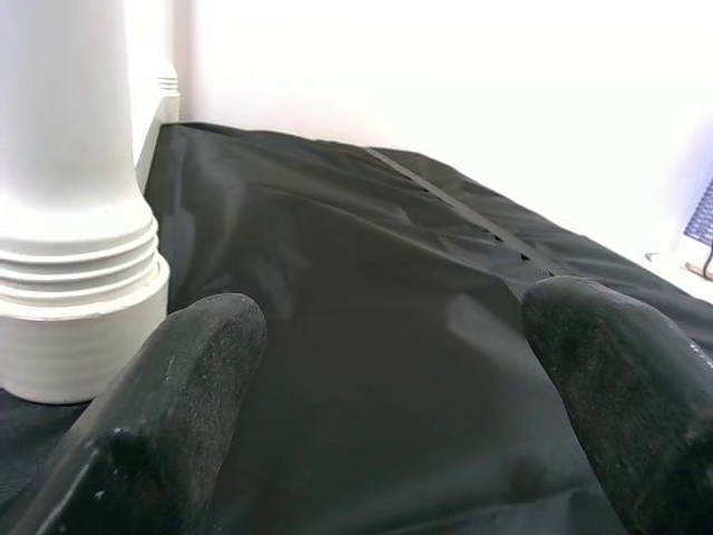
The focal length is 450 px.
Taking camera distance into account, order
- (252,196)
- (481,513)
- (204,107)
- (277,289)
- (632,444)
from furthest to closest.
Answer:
1. (204,107)
2. (252,196)
3. (277,289)
4. (481,513)
5. (632,444)

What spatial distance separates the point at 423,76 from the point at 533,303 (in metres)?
0.635

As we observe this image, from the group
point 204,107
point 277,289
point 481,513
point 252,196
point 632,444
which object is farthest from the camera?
point 204,107

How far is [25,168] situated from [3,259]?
26 mm

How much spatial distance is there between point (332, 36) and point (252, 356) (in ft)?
1.980

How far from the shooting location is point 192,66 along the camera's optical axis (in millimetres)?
571

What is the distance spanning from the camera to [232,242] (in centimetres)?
26.4

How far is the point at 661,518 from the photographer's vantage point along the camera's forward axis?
6.1cm

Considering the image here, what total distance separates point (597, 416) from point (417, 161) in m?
0.608

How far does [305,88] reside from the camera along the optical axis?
0.620m

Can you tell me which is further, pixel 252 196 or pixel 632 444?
pixel 252 196

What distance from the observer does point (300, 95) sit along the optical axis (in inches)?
24.51

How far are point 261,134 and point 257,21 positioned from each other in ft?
0.460

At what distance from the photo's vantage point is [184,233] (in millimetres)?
267

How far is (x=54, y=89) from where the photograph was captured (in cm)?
12.4

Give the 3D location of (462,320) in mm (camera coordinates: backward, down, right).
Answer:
(-218, 28, 51)

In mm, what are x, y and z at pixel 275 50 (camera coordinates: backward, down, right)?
(-592, -279, -107)

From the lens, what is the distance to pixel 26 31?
4.59 inches

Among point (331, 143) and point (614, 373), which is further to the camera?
point (331, 143)

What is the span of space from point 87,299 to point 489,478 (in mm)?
132

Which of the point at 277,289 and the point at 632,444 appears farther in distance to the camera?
the point at 277,289

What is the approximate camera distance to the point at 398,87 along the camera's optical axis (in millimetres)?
657

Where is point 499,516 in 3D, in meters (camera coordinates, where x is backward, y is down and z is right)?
(-0.118, 0.067, 0.038)
